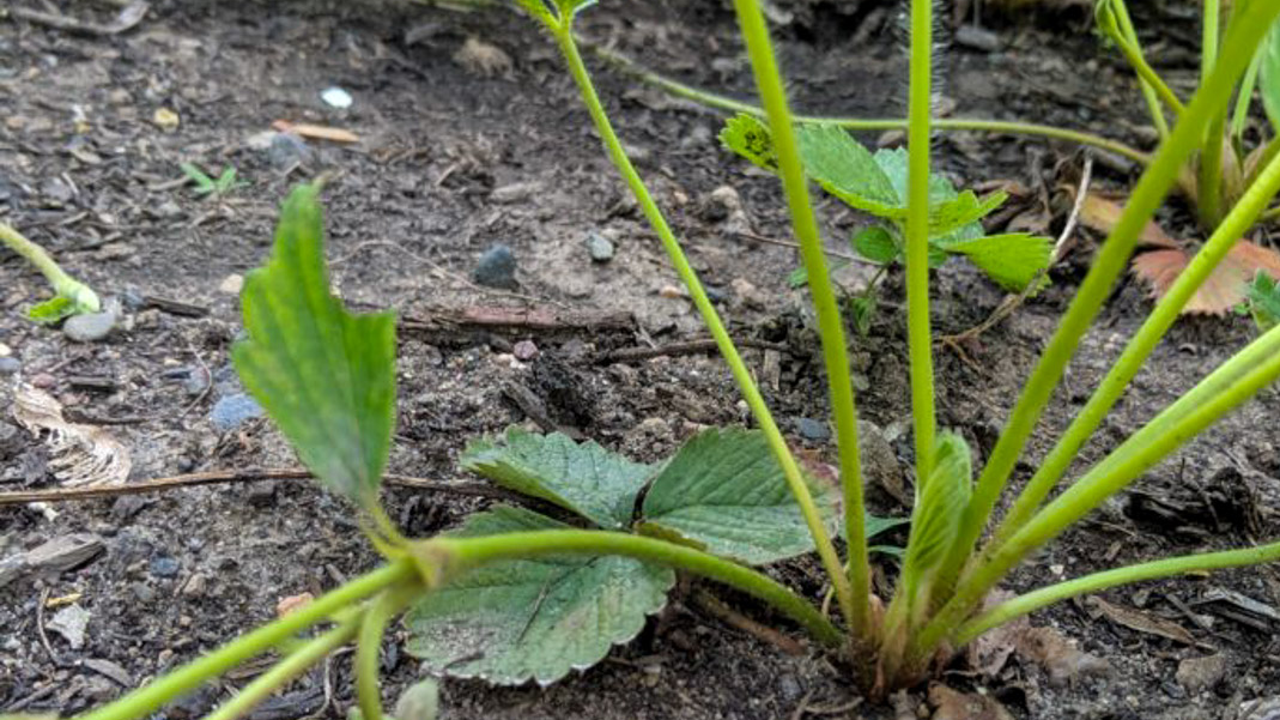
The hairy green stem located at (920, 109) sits 41.9 cm from the camera.
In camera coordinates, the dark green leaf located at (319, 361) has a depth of 37.5 cm.
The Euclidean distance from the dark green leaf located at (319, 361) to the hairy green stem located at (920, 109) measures 10.7 cm.
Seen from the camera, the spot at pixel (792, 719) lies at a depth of 45.0 cm.
